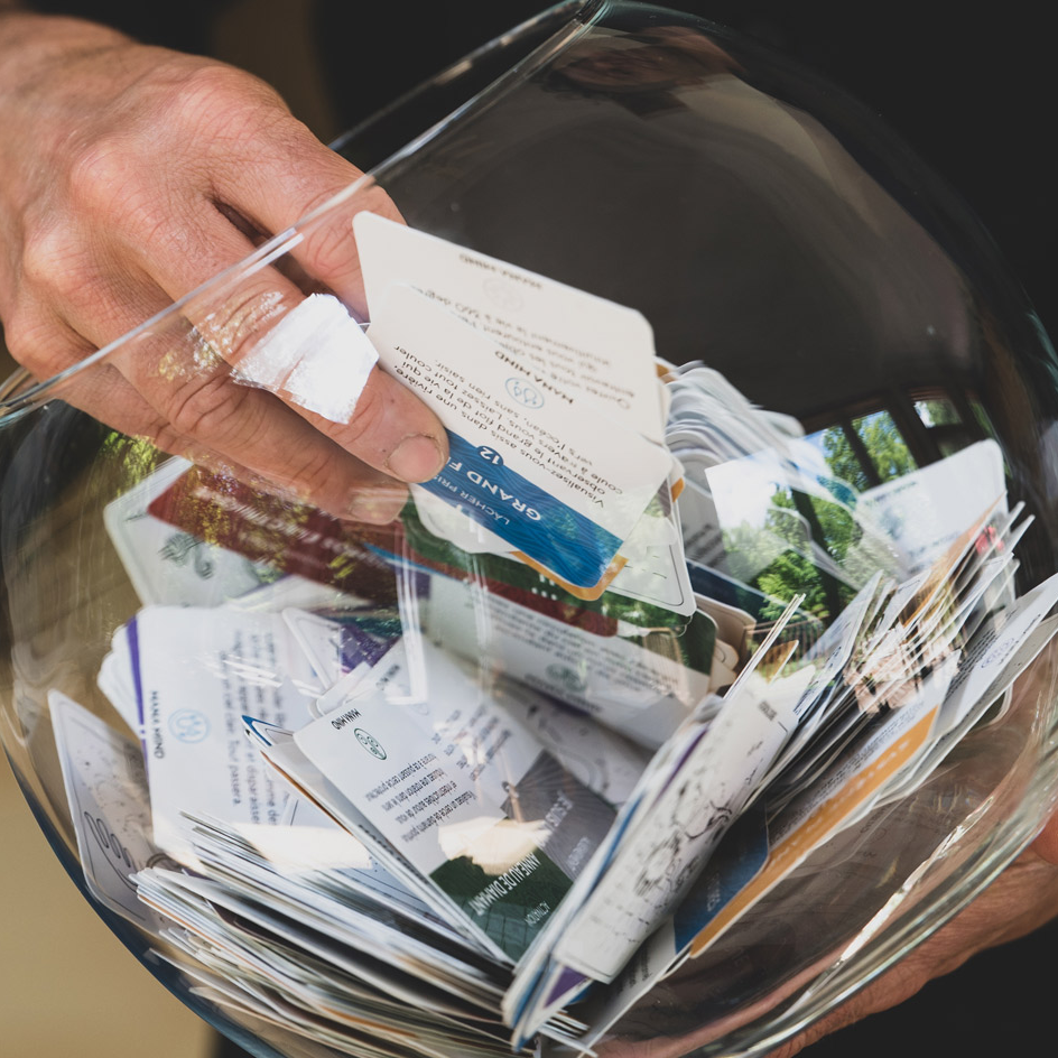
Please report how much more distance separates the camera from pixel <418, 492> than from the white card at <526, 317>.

0.042 metres

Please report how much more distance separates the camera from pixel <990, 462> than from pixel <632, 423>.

0.045 metres

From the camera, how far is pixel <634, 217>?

0.295 metres

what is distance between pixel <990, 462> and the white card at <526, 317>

0.121 metres

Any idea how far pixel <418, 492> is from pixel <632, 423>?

0.050 metres

